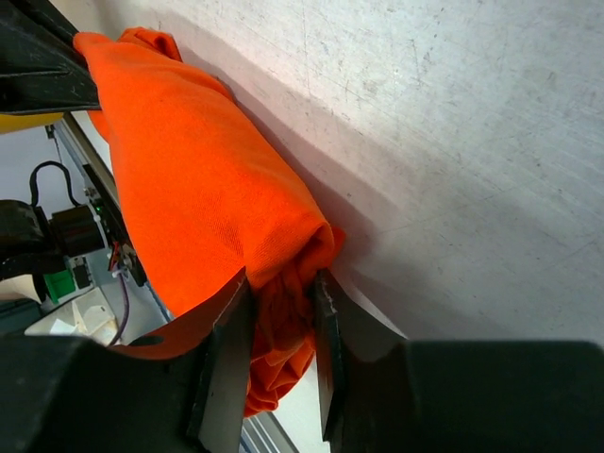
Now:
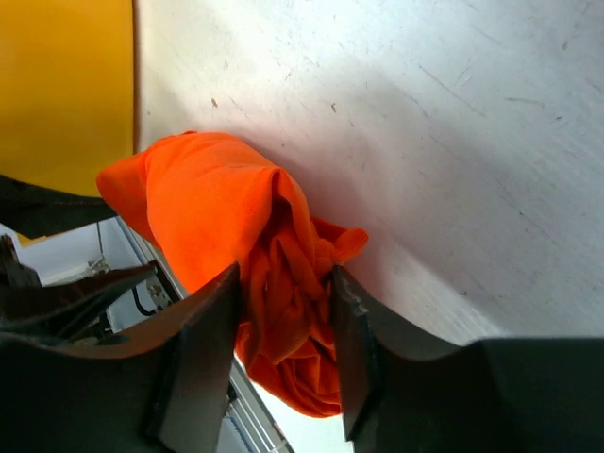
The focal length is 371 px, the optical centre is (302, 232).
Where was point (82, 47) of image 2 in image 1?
out of view
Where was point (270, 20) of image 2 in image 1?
out of view
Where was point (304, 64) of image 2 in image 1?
out of view
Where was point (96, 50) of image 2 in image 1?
out of view
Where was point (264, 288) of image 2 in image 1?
moved
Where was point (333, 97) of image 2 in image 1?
out of view
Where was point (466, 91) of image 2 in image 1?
out of view
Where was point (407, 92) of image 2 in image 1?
out of view
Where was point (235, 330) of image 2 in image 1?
on the gripper
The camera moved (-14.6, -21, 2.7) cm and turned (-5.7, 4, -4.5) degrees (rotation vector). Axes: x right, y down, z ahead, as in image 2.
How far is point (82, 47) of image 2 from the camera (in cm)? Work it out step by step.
Same point in image 1: out of view, so can't triangulate
Depth: about 26.7 cm
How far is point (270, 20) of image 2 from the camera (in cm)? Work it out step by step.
Same point in image 1: out of view, so can't triangulate
Depth: about 17.6 cm
